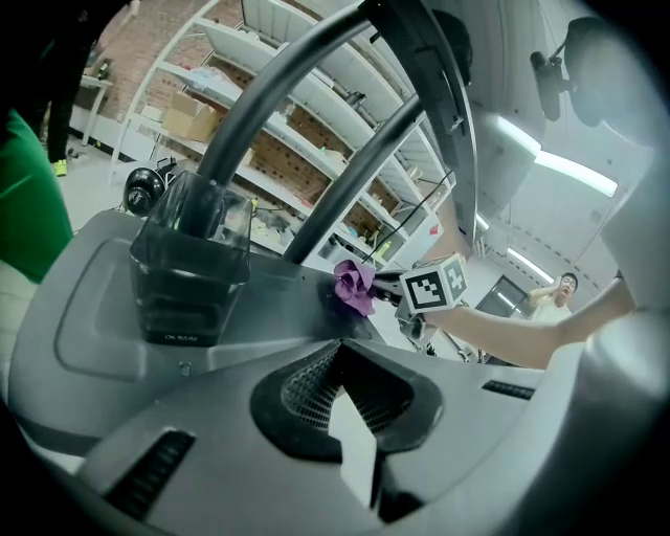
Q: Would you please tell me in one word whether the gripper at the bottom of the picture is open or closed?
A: Open
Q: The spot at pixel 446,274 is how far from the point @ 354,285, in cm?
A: 17.5
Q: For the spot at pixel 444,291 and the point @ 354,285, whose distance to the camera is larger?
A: point @ 354,285
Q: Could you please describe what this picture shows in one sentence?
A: A wide-angle, tilted view of a room with white shelving along a brick wall, showing a dark grey plastic surface with a clear container and curved dark bars, a crumpled purple item next to a cube with black-and-white markers, and people in the background.
